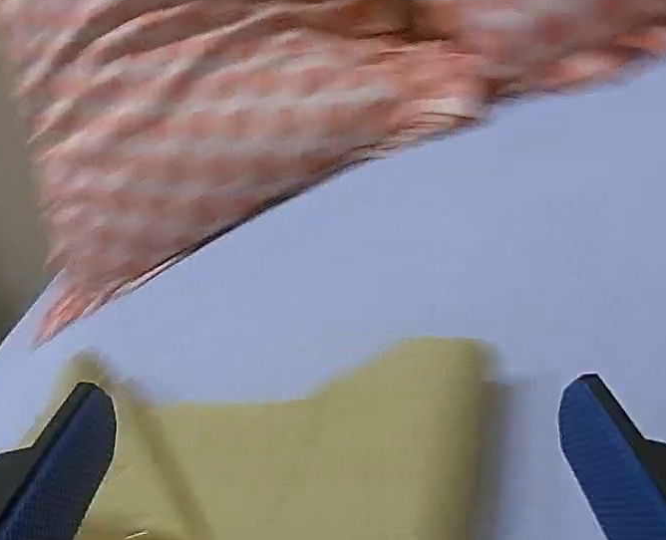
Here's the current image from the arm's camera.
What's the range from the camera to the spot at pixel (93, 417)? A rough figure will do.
Roughly 4 in from the viewpoint.
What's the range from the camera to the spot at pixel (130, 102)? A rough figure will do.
Roughly 21 in from the viewpoint.
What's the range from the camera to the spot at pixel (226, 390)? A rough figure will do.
Roughly 14 in from the viewpoint.
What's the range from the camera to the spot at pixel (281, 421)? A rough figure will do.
Roughly 11 in from the viewpoint.
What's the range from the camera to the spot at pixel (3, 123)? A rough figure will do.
Roughly 31 in from the viewpoint.
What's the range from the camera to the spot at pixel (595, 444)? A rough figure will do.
Roughly 4 in from the viewpoint.
